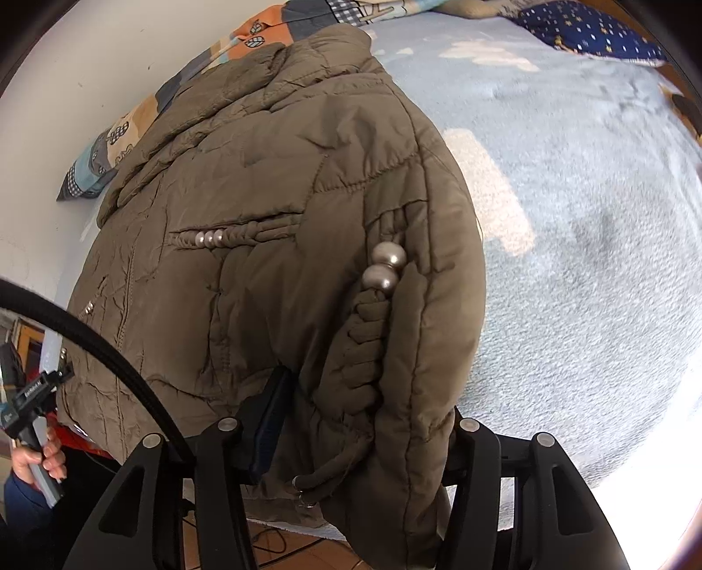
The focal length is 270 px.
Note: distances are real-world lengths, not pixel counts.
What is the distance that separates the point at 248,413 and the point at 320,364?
31 millimetres

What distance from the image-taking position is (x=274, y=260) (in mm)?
115

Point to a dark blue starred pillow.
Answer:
(592, 31)

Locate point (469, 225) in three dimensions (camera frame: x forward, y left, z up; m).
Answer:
(0.078, -0.039, 0.024)

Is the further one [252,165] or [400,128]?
[252,165]

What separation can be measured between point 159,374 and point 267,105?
256 millimetres

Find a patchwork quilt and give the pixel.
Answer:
[131, 127]

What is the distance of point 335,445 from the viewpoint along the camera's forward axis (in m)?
0.079

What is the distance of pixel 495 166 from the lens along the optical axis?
131mm

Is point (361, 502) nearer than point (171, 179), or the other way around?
point (361, 502)

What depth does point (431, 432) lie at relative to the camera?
63 millimetres

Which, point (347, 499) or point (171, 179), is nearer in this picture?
point (347, 499)

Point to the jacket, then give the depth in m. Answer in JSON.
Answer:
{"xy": [263, 197], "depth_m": 0.130}

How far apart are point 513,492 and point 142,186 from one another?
1.517ft

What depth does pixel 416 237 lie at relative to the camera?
0.266ft

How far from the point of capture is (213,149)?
191 mm

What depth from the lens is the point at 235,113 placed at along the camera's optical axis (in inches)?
8.56

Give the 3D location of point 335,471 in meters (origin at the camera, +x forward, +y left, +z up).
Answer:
(0.071, 0.003, -0.052)

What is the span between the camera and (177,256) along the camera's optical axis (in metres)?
0.158

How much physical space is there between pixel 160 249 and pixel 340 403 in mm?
190
